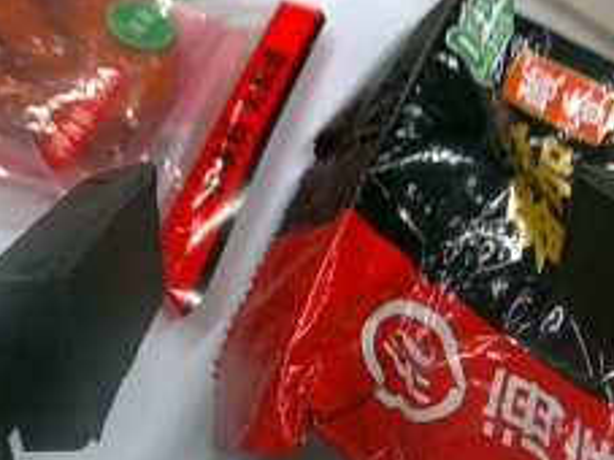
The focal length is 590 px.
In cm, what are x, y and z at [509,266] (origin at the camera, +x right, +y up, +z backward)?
(4.7, -0.9, -13.6)

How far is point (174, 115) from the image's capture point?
153 mm

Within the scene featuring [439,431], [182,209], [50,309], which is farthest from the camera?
[182,209]

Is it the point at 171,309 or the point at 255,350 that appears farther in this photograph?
the point at 171,309

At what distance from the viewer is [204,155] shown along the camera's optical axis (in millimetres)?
148

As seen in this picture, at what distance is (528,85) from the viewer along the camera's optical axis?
168 millimetres

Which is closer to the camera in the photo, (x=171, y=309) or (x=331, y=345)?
(x=331, y=345)

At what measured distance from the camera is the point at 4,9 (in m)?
0.15

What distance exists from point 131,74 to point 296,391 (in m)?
0.09

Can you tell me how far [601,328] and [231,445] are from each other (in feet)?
0.22

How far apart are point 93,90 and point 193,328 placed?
0.201 feet

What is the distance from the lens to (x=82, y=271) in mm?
77

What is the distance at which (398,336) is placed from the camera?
122mm

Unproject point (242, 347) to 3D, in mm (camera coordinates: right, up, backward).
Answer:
(-14, -25, -124)

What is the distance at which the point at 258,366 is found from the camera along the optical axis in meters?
0.11

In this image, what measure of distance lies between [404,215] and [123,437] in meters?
0.08

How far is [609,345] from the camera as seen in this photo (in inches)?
3.62

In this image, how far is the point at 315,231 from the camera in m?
0.13

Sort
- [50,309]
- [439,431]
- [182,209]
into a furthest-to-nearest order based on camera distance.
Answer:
[182,209] > [439,431] > [50,309]

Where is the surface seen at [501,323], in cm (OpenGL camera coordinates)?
(4.4, -2.1, -13.1)

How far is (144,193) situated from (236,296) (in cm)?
5.2

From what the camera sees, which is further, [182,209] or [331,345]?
[182,209]

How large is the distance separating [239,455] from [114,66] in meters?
0.10
